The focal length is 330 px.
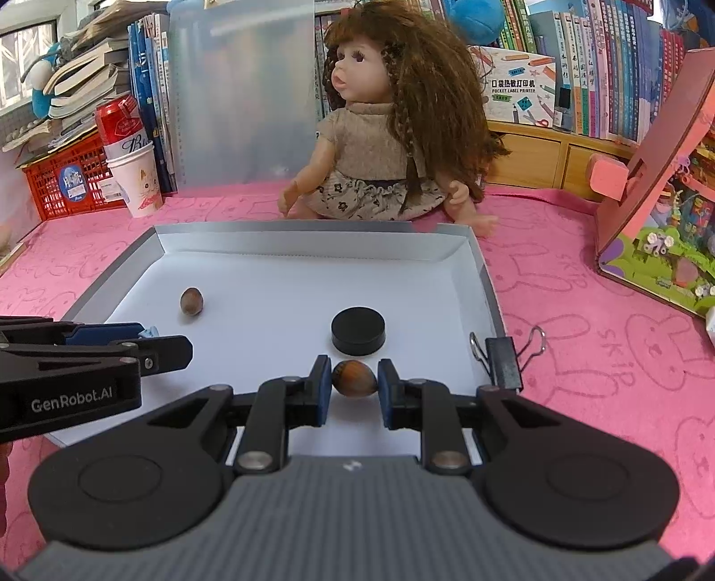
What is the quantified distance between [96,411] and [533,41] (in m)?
0.56

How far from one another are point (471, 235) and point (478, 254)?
0.083 ft

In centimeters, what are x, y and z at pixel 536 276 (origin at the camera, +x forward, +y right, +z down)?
(25.2, 15.6, -0.7)

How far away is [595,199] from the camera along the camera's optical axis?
349mm

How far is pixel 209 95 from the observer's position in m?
0.38

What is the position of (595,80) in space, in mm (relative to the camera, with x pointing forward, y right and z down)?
(289, 320, -270)

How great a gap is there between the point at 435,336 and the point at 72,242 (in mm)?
525

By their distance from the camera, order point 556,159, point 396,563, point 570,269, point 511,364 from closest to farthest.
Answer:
1. point 396,563
2. point 511,364
3. point 570,269
4. point 556,159

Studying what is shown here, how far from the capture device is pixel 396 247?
26.9cm

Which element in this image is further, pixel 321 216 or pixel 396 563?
pixel 321 216

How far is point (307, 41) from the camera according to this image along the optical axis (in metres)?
0.33

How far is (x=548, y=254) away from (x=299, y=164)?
0.32m

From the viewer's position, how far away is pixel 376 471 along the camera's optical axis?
0.176 feet

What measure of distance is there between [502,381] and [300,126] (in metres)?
0.37

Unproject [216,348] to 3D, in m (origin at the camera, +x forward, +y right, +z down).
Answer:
(0.206, -0.090, 0.042)

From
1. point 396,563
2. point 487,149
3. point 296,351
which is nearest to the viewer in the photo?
point 396,563

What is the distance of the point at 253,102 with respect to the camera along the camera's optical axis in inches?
14.95

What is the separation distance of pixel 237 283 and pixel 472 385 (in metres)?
0.19

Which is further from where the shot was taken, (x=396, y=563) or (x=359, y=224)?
(x=359, y=224)

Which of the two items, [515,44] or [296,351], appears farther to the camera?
[515,44]

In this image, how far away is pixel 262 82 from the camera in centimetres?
36.4

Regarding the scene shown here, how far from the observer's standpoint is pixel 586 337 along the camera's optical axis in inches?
7.65

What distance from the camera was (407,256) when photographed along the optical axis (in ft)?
0.89
